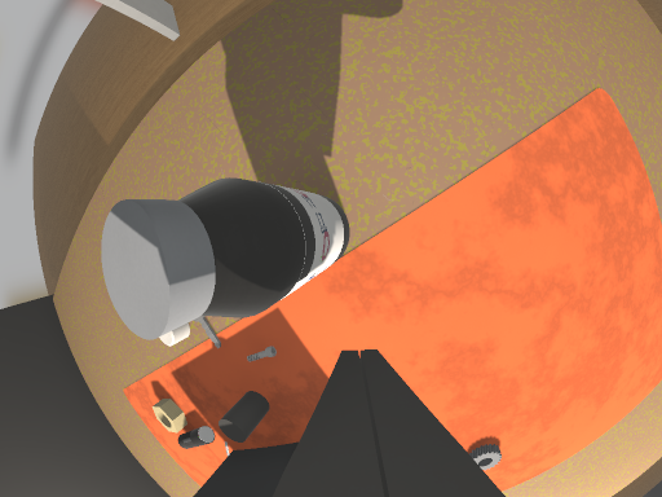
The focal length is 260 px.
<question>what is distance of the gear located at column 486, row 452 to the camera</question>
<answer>About 129 mm.</answer>
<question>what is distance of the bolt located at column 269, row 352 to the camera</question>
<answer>About 165 mm.</answer>
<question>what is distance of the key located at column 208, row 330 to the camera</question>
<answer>About 185 mm.</answer>
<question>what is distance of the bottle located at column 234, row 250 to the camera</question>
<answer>About 56 mm.</answer>
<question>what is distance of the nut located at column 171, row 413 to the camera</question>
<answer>About 213 mm.</answer>
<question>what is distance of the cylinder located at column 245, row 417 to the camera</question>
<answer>About 155 mm.</answer>
